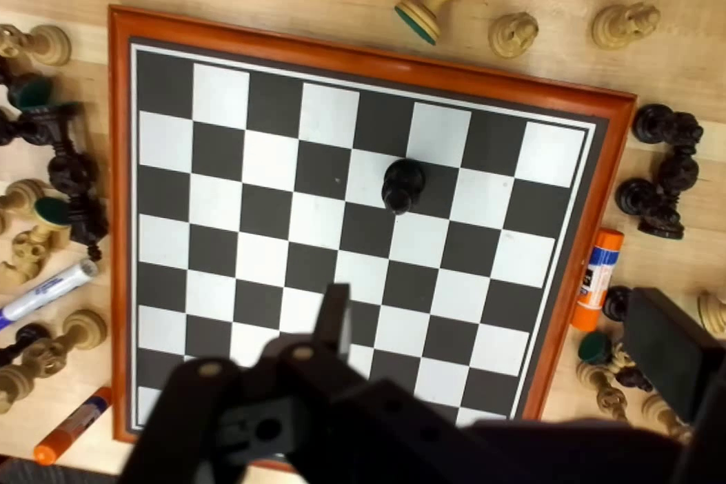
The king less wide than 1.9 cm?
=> no
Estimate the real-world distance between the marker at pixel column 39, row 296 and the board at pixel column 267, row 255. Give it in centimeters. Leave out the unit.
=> 20.7
